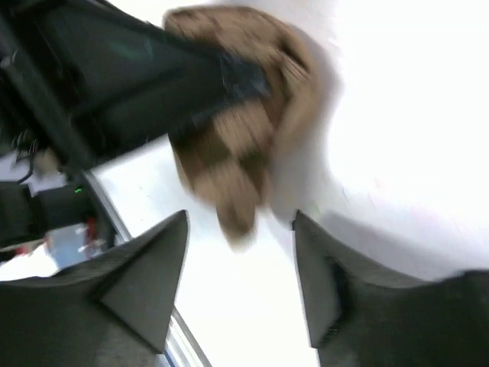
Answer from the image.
[INFO] forward reach from fingertips to the tan-and-dark-brown argyle sock: 19 mm
[INFO] the tan-and-dark-brown argyle sock lateral position vs fingertips: 8 mm left
